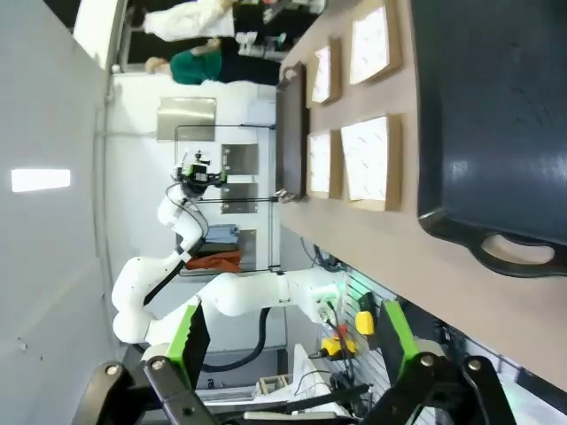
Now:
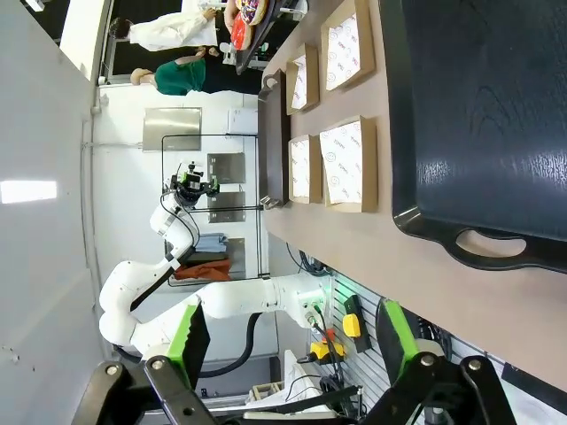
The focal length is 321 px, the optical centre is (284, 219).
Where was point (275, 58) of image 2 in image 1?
[295, 50]
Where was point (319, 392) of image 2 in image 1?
[329, 388]
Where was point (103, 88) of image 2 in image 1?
[116, 77]
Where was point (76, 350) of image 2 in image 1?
[84, 337]
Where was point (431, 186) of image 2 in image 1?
[458, 187]
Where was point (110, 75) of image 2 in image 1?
[124, 64]
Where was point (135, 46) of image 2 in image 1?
[151, 36]
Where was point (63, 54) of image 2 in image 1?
[76, 43]
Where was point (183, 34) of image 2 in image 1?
[200, 23]
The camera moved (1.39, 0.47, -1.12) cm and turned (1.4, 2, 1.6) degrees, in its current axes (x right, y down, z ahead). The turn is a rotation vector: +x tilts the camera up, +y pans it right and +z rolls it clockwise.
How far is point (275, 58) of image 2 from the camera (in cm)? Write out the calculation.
In image 1: (295, 50)
Lens distortion: too large to triangulate
Depth ~ 94.4 cm
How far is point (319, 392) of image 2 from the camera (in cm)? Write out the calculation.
In image 1: (329, 388)
Lens distortion: too large to triangulate
Depth ~ 95.8 cm
